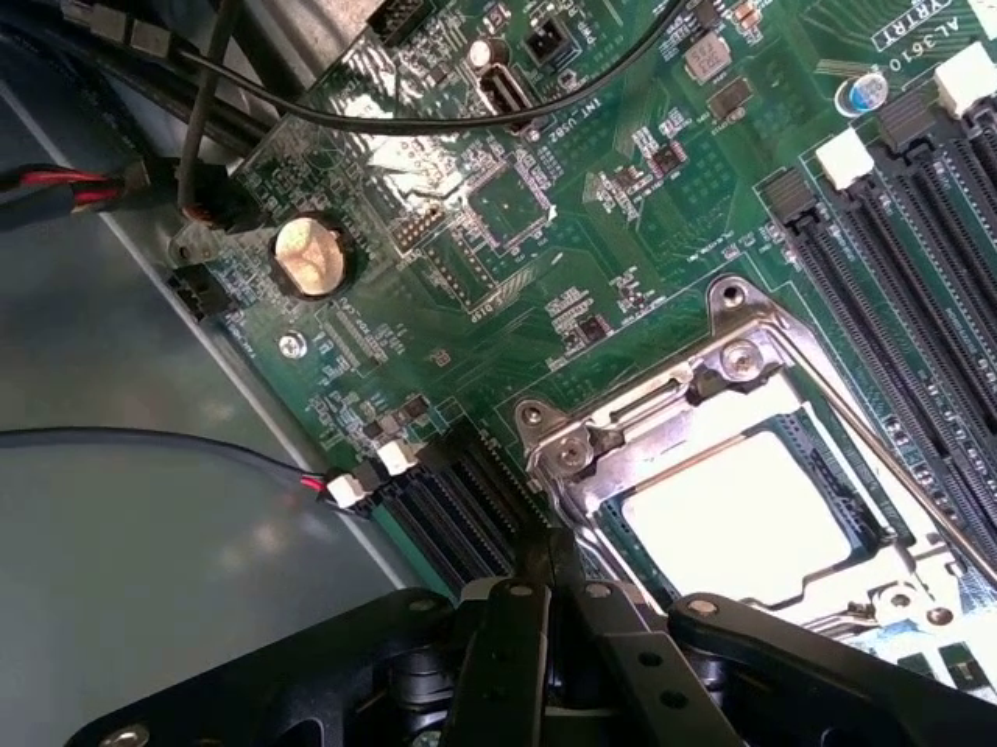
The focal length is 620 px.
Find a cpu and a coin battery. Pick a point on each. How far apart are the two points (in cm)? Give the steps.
Cpu: at (745, 512), depth ~ 14.6 cm
Coin battery: at (307, 254), depth ~ 15.7 cm
Offset in the image plane ~ 12.5 cm
Depth offset = 15.7 - 14.6 = 1.1 cm
Distance = sqrt(offset in the image plane**2 + depth offset**2) = sqrt(12.5**2 + 1.1**2) = 12.5 cm
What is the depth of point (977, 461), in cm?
13.2
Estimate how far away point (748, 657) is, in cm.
9.3
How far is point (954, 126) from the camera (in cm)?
10.5
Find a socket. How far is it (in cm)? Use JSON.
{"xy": [732, 361], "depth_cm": 13.6}
